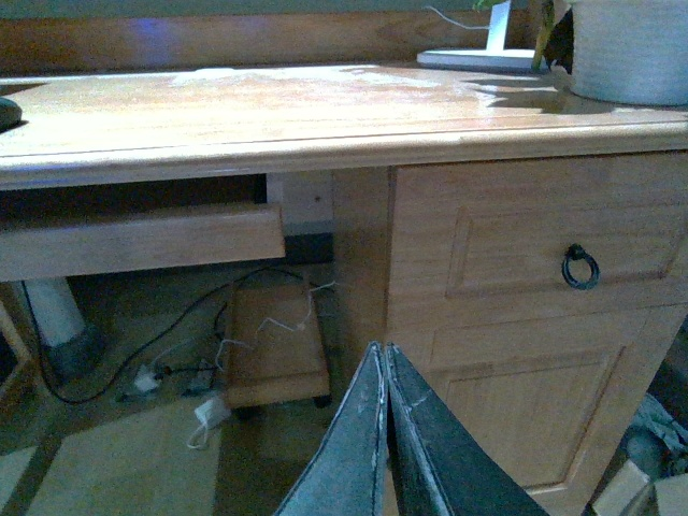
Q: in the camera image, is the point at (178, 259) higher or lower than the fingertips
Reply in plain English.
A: In the camera image, the point at (178, 259) appears higher than the fingertips.
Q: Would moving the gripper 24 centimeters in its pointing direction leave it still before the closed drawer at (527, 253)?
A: yes
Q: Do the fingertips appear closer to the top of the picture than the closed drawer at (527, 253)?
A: No.
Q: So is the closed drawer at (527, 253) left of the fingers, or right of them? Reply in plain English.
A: To grasp the closed drawer at (527, 253), the jaws have to slide right.
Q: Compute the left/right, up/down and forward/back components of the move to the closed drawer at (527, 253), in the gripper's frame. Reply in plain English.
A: The fingertips will meet the closed drawer at (527, 253) after a gripper-frame move of 17.6 centimeters right, 13.8 centimeters down and 30.4 centimeters forward.
